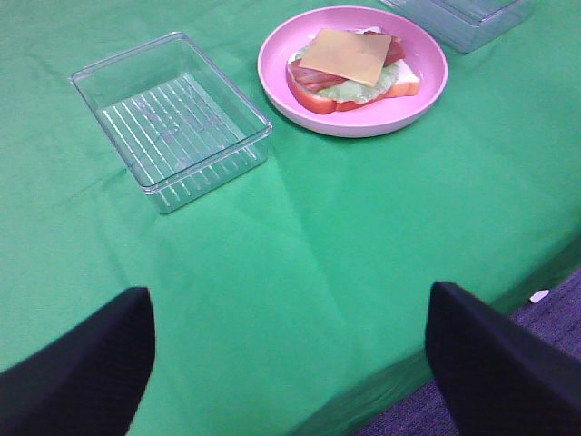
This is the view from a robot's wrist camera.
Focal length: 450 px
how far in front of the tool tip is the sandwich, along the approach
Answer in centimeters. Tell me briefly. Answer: Looks like 40.8 centimeters.
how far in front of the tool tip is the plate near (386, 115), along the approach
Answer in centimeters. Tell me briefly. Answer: Looks like 38.7 centimeters.
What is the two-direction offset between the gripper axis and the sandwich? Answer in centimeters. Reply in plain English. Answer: 7.1 centimeters to the right and 2.9 centimeters up, then it's aligned.
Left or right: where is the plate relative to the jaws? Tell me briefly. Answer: Right, that's it.
